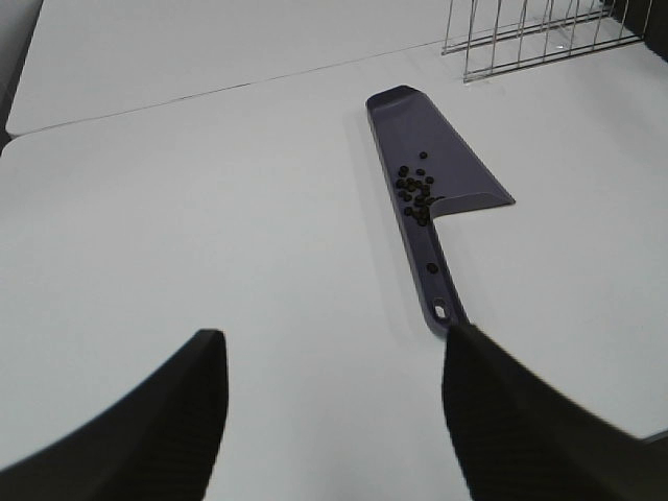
Can you tell if the spot at (563,408) is closer to the camera than the spot at (335,341)? Reply YES or NO. YES.
Distance, the spot at (563,408) to the spot at (454,38)? Use inches. Digits only. 26.1
camera to the spot at (454,38) distance pls
Use inches. Digits only. 26.5
When you look at this picture and think about how far things are from the camera, which would you say is nearer, the spot at (545,293) or the spot at (68,159)? spot at (545,293)
Find the real distance, not the image one, between the spot at (585,275) and the spot at (335,341). Use inches. Digits only. 8.3
Please tell me the depth of the spot at (585,275) as seen from the camera. Use inches. Digits only. 16.7
How far away from the viewer does the spot at (70,351) sit? Use inches. Digits only. 16.4
